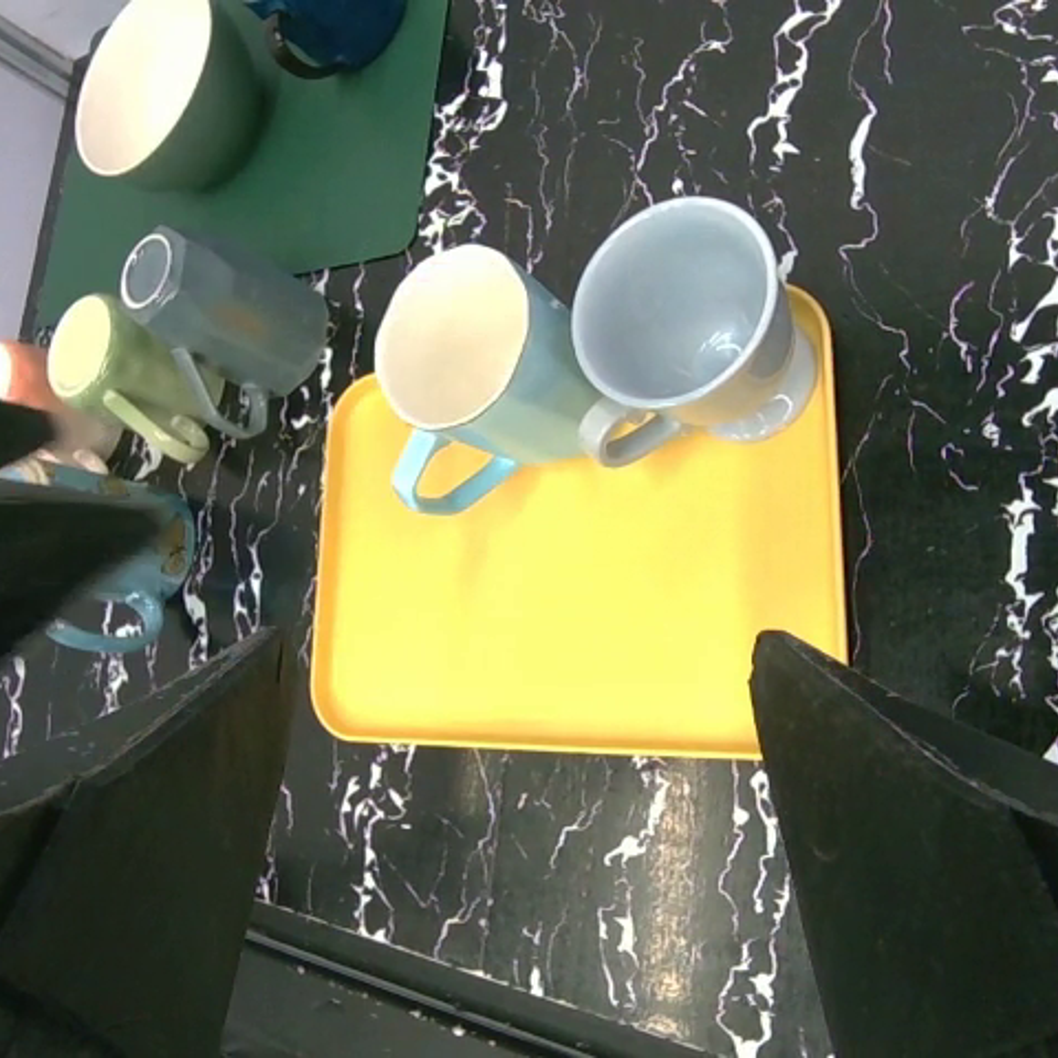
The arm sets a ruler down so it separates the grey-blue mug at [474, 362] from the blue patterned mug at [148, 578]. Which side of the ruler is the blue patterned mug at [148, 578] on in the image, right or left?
left
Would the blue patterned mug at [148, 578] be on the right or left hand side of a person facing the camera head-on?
right
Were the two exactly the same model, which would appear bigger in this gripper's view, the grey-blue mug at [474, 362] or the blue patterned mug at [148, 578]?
the grey-blue mug
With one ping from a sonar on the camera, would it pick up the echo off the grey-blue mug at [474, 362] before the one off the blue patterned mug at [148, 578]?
yes
